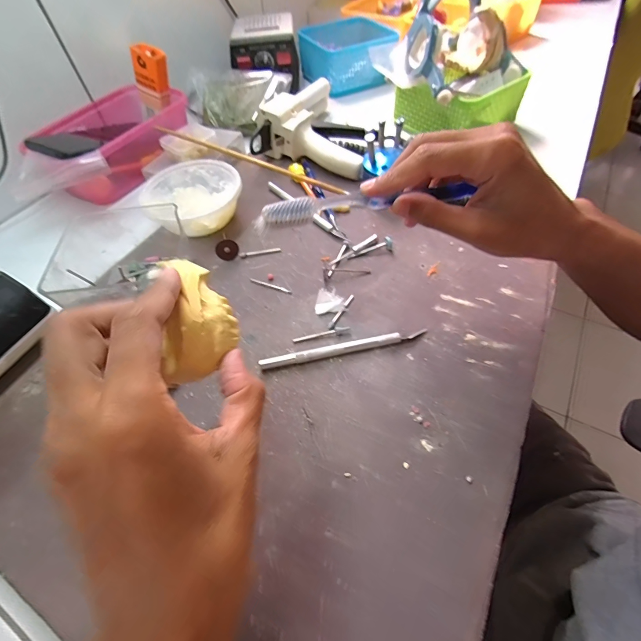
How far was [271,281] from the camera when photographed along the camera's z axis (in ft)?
1.10

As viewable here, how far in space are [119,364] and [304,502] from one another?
153 millimetres

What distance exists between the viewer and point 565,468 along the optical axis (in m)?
0.47

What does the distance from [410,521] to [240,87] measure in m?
0.56

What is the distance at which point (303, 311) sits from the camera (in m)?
0.31

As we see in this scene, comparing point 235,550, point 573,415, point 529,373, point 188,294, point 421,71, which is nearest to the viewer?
point 235,550

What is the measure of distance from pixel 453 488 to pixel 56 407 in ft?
0.72

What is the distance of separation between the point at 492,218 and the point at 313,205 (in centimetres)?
11.6

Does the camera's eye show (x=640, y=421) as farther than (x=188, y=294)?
Yes

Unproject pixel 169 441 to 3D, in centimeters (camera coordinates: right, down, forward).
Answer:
(-5.4, 4.3, 12.3)

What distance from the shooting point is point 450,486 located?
0.22m

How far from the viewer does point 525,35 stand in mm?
696

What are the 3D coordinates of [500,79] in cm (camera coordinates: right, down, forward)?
(23.3, -31.3, 45.0)

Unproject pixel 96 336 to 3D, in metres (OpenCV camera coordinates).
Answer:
(-0.092, 0.006, 0.142)

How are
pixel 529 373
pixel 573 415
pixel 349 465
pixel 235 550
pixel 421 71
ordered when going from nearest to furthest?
pixel 235 550 → pixel 349 465 → pixel 529 373 → pixel 421 71 → pixel 573 415

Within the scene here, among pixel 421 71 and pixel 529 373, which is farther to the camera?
pixel 421 71

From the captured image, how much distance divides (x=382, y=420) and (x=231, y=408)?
126 mm

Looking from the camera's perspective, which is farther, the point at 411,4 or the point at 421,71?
the point at 411,4

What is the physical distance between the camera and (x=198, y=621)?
120 millimetres

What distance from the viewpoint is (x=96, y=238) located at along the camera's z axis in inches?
13.05

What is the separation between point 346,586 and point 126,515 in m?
0.14

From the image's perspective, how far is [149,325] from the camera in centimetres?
14.0

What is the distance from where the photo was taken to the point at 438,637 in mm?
182
